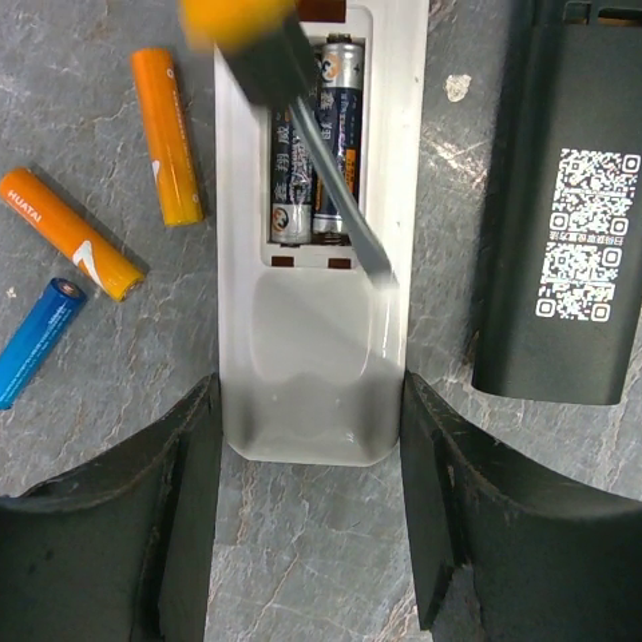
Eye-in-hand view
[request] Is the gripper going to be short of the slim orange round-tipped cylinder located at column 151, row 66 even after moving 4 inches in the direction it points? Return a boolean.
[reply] false
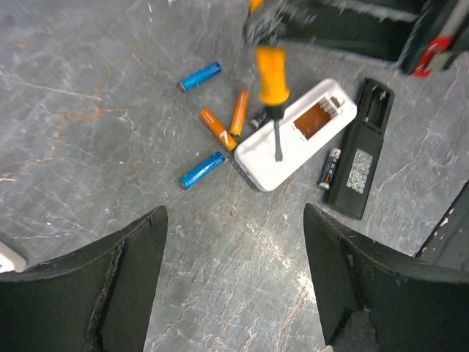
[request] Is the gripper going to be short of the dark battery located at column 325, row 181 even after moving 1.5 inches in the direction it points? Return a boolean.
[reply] true
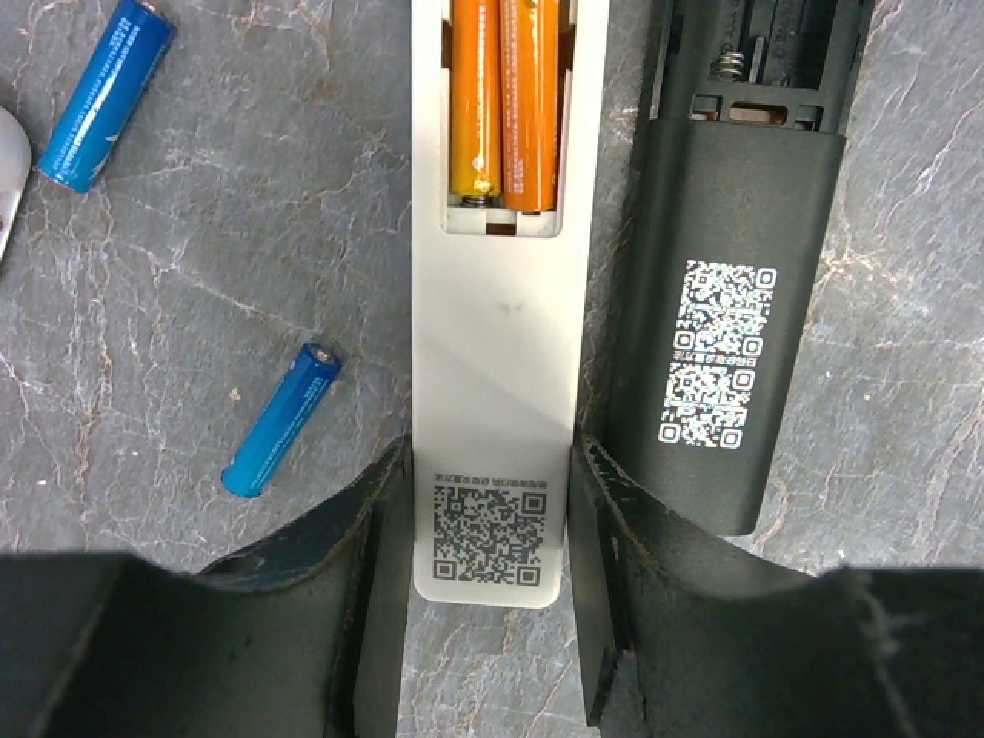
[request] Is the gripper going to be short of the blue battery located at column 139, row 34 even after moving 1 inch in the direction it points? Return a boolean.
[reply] true
